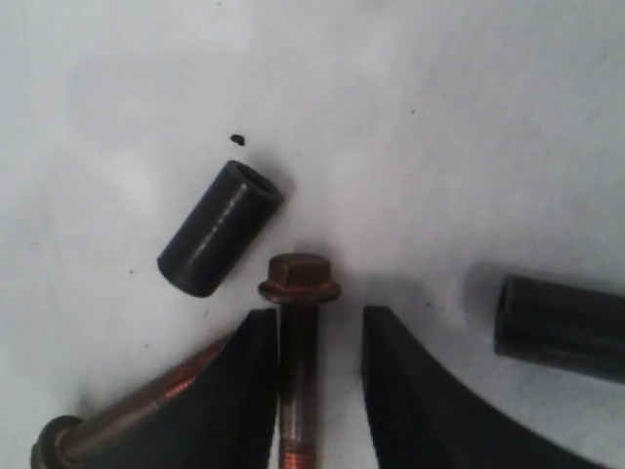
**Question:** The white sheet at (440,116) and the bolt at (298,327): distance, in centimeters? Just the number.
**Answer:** 6.0

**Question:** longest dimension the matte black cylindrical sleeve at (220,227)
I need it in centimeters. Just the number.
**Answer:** 3.5

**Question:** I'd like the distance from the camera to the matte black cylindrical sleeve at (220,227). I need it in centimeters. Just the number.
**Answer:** 11.4

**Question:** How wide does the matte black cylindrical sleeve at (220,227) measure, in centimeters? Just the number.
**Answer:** 1.6

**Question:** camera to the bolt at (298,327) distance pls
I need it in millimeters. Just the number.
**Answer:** 114

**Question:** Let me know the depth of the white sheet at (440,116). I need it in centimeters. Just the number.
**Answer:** 11.4

